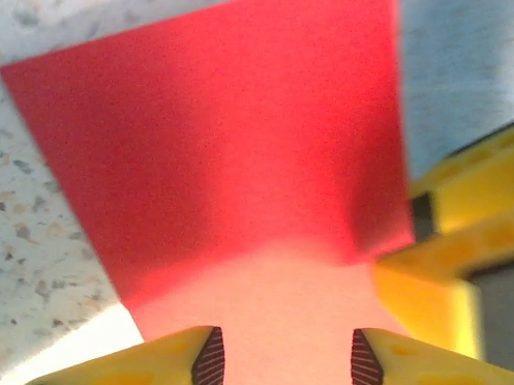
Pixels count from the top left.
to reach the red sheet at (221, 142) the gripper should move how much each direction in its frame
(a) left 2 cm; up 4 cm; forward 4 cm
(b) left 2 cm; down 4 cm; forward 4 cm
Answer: (a) left 2 cm; up 4 cm; forward 4 cm
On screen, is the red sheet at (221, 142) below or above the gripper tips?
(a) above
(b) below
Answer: (a) above
